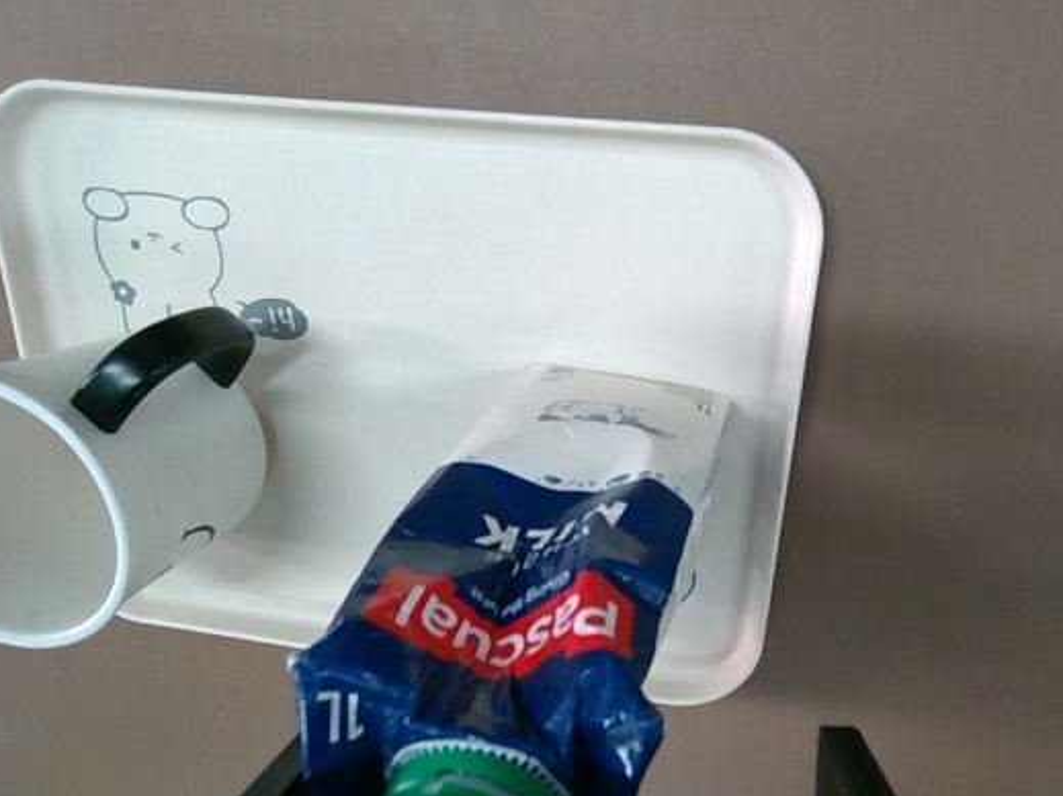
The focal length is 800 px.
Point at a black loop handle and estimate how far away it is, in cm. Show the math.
Pixel: (203, 336)
Edges: (72, 402), (249, 332)
Span in pixels = √((249 - 72)² + (402 - 332)²) = 190 px
Physical span ≈ 5.8 cm
Distance from the camera = focal length · physical span / span in pixels = 800 · 5.8 / 190 = 24.4 cm
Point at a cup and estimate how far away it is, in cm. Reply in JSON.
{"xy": [121, 449], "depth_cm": 24.3}
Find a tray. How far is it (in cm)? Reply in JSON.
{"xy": [408, 254], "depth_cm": 28.7}
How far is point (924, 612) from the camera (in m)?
0.307
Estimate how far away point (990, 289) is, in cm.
26.4
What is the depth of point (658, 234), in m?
0.271
